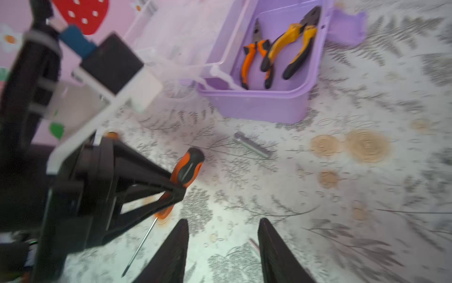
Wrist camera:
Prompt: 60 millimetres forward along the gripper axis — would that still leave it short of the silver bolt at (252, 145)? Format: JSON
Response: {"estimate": true}

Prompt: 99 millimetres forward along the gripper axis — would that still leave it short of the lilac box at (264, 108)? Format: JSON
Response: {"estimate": true}

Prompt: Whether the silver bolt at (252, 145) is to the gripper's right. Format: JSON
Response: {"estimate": true}

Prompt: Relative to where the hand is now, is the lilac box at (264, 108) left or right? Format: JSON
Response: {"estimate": "right"}

